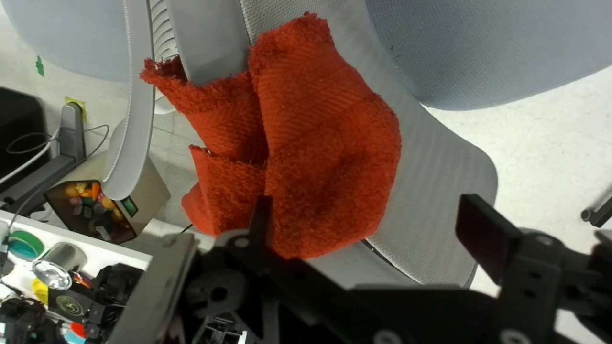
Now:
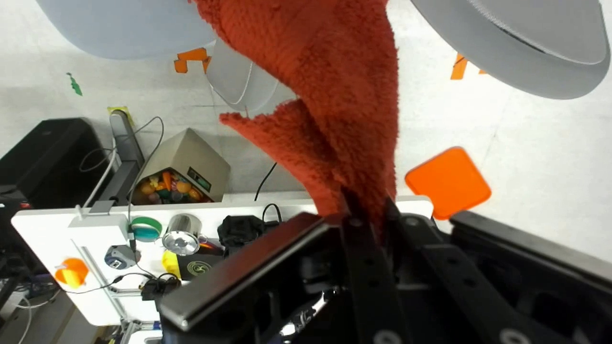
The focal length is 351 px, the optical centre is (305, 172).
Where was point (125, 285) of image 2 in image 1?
out of view
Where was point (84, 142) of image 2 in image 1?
[27, 122]
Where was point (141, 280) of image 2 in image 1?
[8, 292]
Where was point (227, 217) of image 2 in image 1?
[112, 265]
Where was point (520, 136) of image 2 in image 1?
hidden
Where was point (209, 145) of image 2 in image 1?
[155, 168]
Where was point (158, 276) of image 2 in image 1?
[24, 296]
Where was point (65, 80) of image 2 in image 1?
[31, 57]
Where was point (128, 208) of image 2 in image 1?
[13, 217]
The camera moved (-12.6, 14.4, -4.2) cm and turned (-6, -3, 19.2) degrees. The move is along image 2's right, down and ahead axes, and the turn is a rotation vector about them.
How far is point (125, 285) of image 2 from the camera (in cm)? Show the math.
Same point in image 1: out of view, so can't triangulate
Depth by eye ≈ 115.1 cm
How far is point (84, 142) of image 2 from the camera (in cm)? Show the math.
Same point in image 1: (27, 122)
Lens distortion: small
Corrected for the turn = (27, 122) rotated by (6, 3, -19.2) degrees = (47, 176)
Parallax in x = 47 - 84 = -37 px
Pixels from centre = 47 - 305 = -258 px
Depth = (focal length * move right - pixels from centre * move ahead) / parallax = (351 * (-12.6) - (-258) * (-4.2)) / (-37) = (-4422.6 - 1083.6) / (-37) = -5506.2 / (-37) = 148.8 cm
